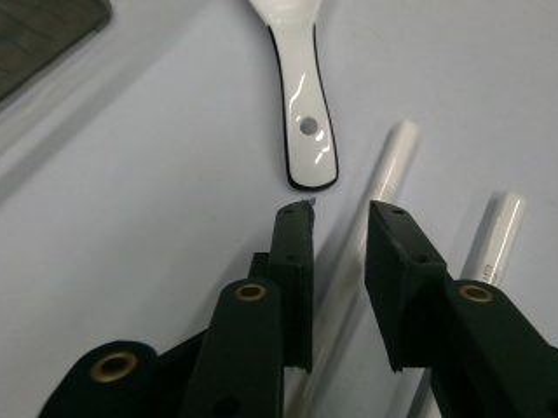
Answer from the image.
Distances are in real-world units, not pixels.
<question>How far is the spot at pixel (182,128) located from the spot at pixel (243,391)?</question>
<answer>11.4 cm</answer>
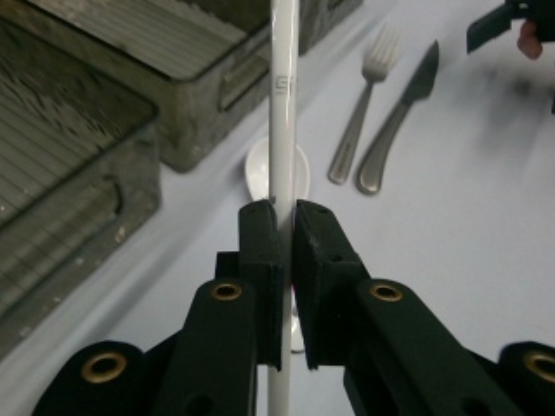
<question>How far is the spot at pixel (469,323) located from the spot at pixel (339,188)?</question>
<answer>11.6 cm</answer>
